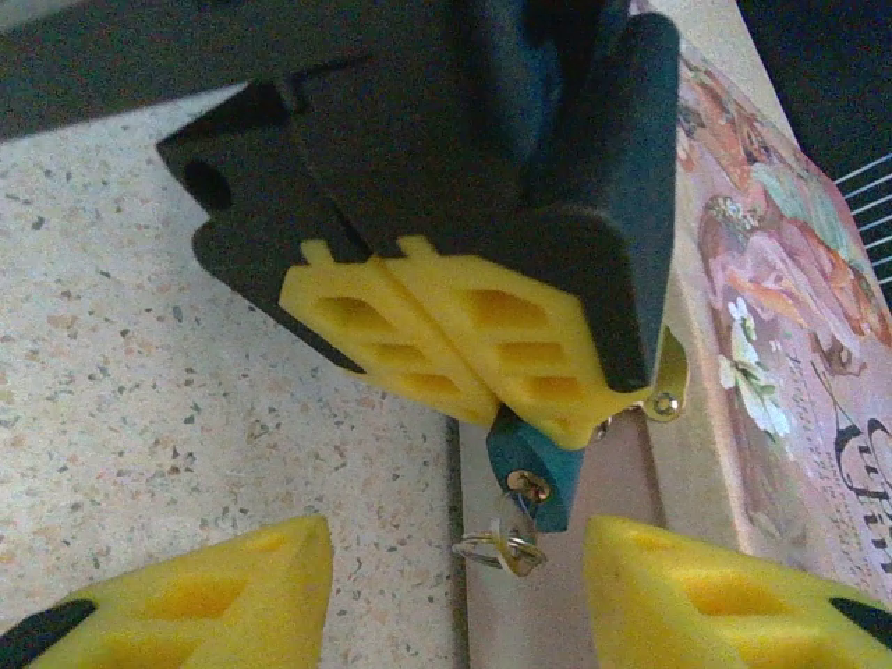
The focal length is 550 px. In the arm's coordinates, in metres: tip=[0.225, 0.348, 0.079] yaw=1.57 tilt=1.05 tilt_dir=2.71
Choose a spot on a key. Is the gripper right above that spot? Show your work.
Key: pixel (516, 527)
Where the gripper would land: (304, 563)
Offset right in the image ≈ 0.011 m
Offset up in the image ≈ 0.003 m
Image right, in the arm's axes = (cos(yaw), sin(yaw)) = (cos(1.57), sin(1.57)) = (0.001, 1.000)
Image up, in the arm's axes = (-sin(yaw), cos(yaw)) = (-1.000, 0.001)
Move = offset right × image right + offset up × image up = 0.011 × (0.001, 1.000) + 0.003 × (-1.000, 0.001) = (-0.003, 0.011) m
New position = tip + move = (0.225, 0.348) + (-0.003, 0.011) = (0.222, 0.359) m
Length of the move = √((-0.003)² + 0.011²) = 0.011 m
Lined up (within 0.02 m)? 0.011 < 0.02, so yes
